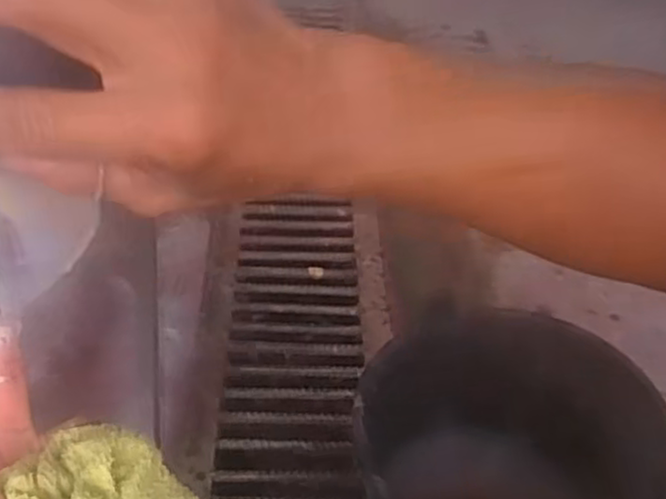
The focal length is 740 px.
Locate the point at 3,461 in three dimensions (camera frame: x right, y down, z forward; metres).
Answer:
(-0.149, 0.095, 0.318)

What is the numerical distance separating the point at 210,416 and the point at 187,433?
4.1 cm

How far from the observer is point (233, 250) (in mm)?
1365

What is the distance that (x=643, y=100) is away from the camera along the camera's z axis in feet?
0.968

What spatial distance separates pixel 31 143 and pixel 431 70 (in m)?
0.148

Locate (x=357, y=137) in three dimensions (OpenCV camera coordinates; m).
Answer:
(0.009, -0.042, 0.303)

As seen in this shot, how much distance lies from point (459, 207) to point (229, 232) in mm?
1138

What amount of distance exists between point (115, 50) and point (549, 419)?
0.723 meters

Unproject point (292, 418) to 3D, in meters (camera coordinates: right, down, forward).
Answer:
(-0.061, 0.252, 1.065)

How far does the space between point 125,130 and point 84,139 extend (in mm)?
13

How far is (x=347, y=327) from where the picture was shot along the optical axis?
1.277 m

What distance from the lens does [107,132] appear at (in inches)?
9.41

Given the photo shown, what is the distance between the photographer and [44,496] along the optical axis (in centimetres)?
27.6

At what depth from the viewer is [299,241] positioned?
54.80 inches

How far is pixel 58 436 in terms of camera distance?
12.20 inches

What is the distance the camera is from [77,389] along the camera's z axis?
40.23 inches

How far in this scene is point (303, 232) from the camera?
141.4 centimetres
